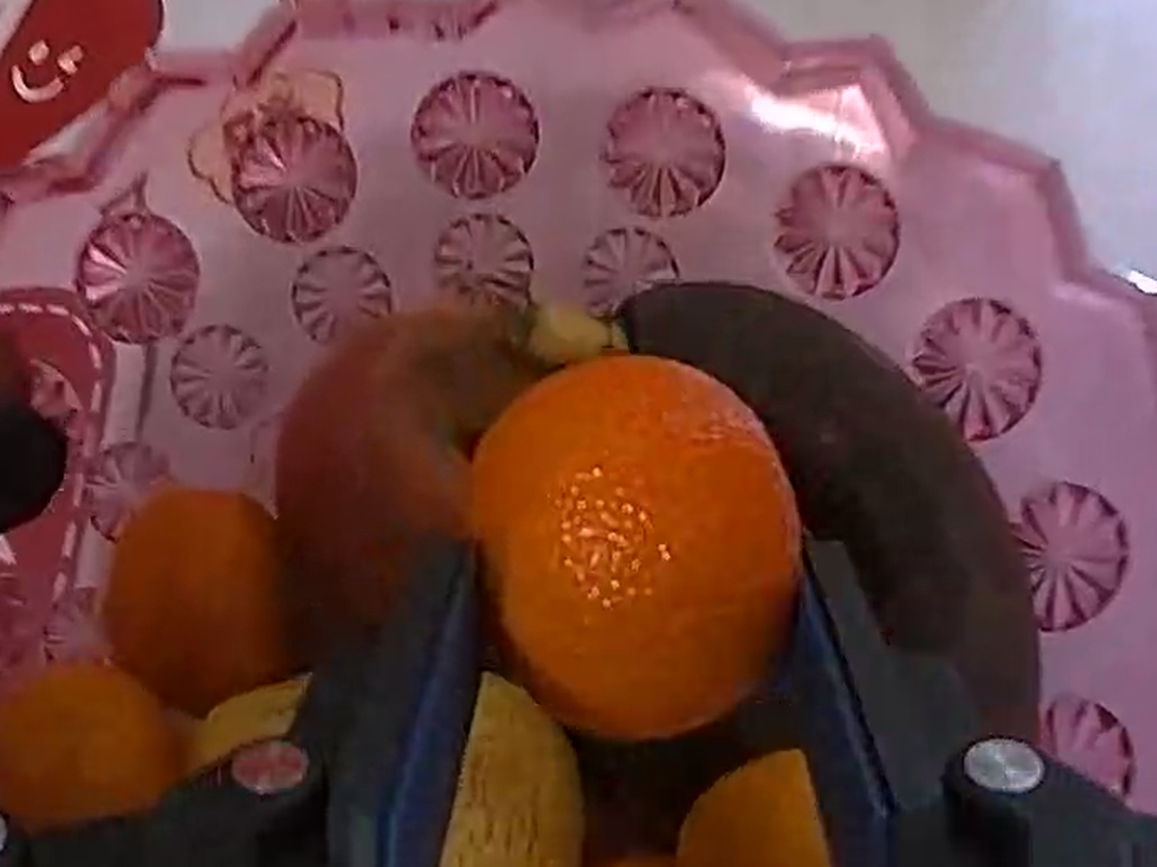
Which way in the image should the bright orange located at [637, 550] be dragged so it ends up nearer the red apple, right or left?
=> left
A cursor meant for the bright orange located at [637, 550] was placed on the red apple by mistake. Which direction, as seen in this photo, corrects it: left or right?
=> right
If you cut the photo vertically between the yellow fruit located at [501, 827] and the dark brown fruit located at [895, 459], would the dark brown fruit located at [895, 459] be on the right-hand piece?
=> yes
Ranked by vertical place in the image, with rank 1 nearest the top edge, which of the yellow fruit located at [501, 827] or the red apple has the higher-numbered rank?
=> the yellow fruit
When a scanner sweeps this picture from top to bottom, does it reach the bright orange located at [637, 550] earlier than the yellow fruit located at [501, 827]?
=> yes
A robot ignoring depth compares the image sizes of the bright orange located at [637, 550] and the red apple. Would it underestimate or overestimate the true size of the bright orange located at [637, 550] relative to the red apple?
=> overestimate
